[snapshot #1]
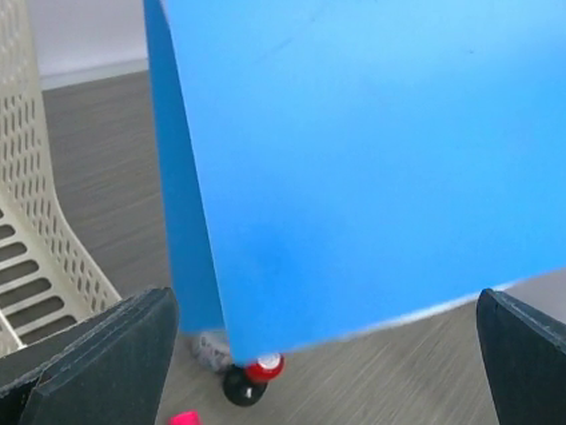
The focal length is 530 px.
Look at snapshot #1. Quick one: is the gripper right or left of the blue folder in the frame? left
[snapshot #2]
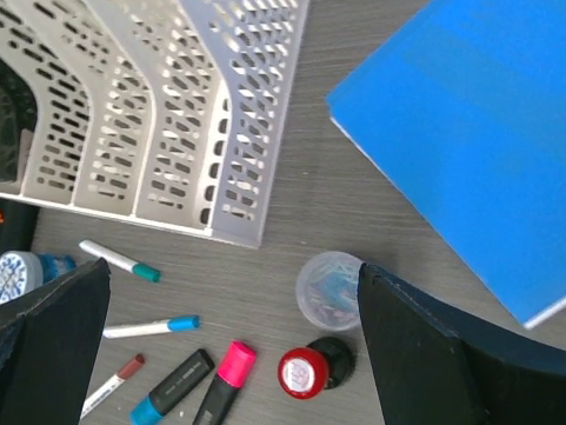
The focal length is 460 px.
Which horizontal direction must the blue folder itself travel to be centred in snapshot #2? left
